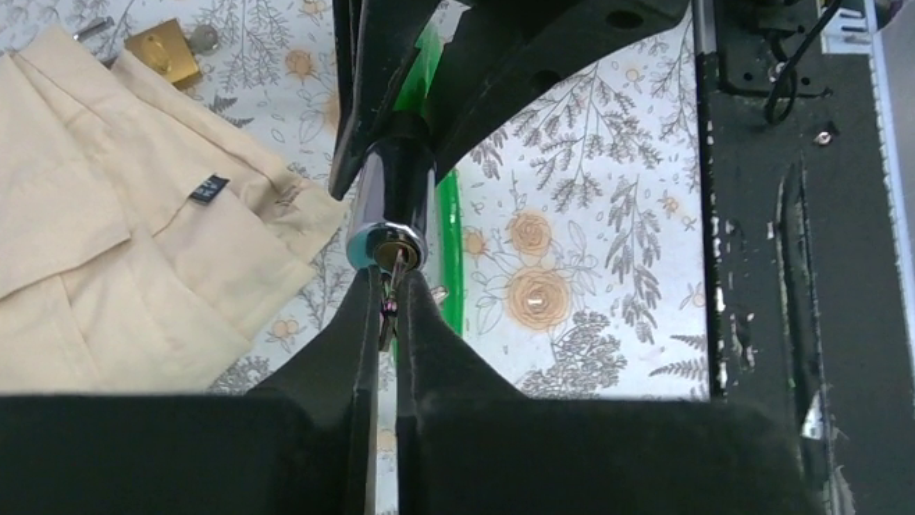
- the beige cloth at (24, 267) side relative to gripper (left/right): left
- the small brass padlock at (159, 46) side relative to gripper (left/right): left
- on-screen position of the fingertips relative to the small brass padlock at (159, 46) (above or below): below
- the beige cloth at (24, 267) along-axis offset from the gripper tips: 96 mm
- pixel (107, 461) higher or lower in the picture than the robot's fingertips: lower
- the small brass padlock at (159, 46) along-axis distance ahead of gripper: 262 mm
